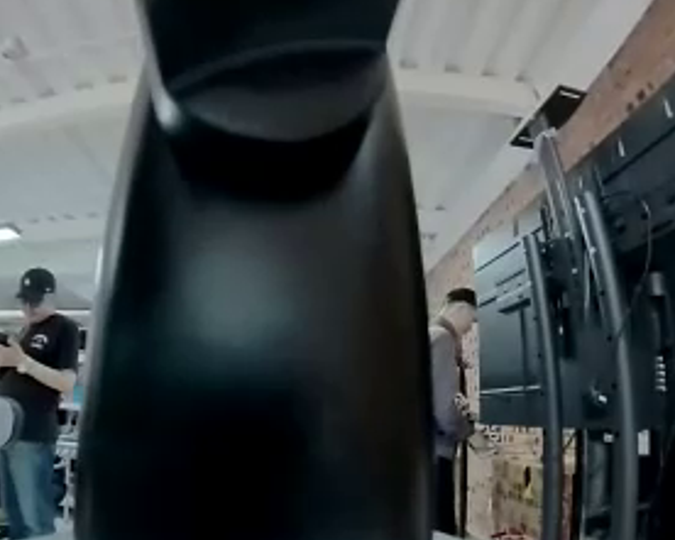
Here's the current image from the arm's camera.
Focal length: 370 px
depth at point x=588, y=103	145.2 centimeters
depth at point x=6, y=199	224.2 centimeters
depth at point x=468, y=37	165.2 centimeters
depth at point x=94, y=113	159.6 centimeters
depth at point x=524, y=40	163.9 centimeters
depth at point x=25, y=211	243.5 centimeters
